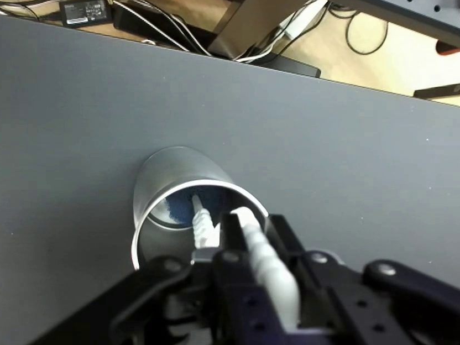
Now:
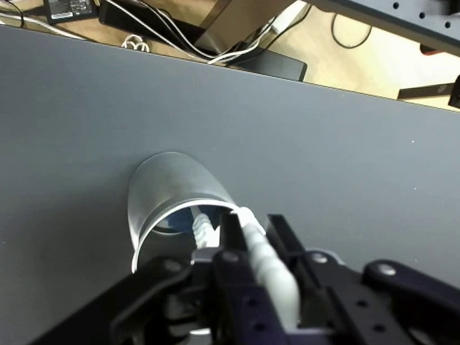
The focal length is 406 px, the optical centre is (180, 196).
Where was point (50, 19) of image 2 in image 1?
[66, 24]
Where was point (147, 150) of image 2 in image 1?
[156, 143]
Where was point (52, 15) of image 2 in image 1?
[68, 20]
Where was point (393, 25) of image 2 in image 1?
[407, 19]
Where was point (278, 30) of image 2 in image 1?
[291, 36]
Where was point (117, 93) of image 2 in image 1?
[127, 86]
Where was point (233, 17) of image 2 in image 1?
[246, 20]
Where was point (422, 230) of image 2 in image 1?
[437, 231]
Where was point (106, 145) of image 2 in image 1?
[115, 138]
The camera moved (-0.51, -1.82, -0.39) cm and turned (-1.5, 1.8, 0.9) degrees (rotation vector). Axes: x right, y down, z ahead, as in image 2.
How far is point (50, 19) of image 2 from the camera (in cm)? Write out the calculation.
In image 1: (66, 24)
Lens distortion: small
Without the rotation = (66, 24) rotated by (1.5, -1.8, -0.9) degrees = (48, 12)
Parallax in y = 12 − 19 = -7 px, too small to triangulate
Depth by eye ≈ 110.8 cm
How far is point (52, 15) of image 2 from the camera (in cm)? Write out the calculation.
In image 1: (68, 20)
Lens distortion: small
Without the rotation = (68, 20) rotated by (1.5, -1.8, -0.9) degrees = (50, 7)
Parallax in y = 7 − 15 = -8 px, too small to triangulate
Depth by eye ≈ 110.4 cm
